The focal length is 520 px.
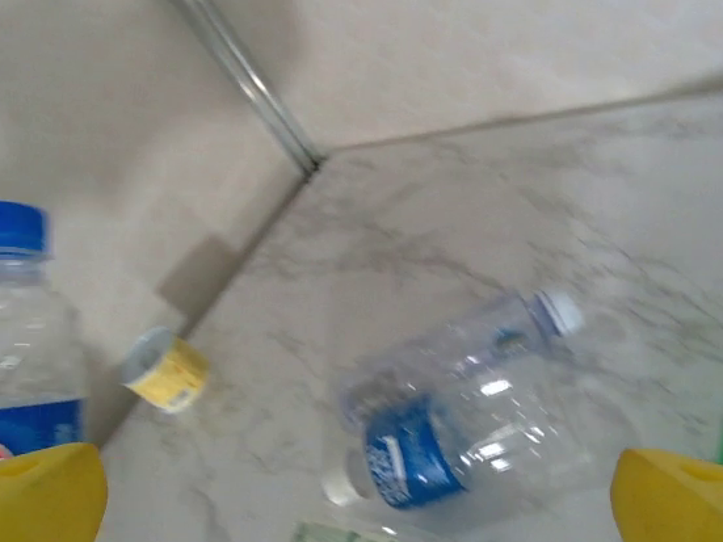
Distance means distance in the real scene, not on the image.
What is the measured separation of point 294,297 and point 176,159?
284 mm

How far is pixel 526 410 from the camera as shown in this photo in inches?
13.61

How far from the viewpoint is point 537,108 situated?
0.57 m

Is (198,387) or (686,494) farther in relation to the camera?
(198,387)

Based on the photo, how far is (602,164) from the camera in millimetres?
469

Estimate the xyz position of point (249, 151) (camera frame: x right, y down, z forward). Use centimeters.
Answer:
(-17.2, -18.4, 79.6)

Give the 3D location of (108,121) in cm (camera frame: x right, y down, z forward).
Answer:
(-31.8, -18.8, 64.2)

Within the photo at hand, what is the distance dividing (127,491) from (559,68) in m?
0.61

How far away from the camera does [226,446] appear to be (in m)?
0.48

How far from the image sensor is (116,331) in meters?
0.66

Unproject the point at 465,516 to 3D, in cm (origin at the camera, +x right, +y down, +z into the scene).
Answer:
(6.4, 15.2, 31.9)

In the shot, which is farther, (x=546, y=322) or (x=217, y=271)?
(x=217, y=271)

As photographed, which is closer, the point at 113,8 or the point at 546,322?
the point at 546,322

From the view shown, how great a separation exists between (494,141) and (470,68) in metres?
0.08

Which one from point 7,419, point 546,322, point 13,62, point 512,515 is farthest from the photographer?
point 13,62

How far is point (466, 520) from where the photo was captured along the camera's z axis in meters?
0.32

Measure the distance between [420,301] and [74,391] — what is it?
1.103 feet

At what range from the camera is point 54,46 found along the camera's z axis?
59.5cm

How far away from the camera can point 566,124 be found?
0.54 m

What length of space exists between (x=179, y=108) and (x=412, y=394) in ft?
1.82

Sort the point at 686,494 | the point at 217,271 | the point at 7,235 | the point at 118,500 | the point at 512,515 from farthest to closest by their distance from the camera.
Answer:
1. the point at 217,271
2. the point at 118,500
3. the point at 512,515
4. the point at 7,235
5. the point at 686,494

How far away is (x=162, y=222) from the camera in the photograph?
0.70 meters

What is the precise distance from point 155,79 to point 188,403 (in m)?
0.43
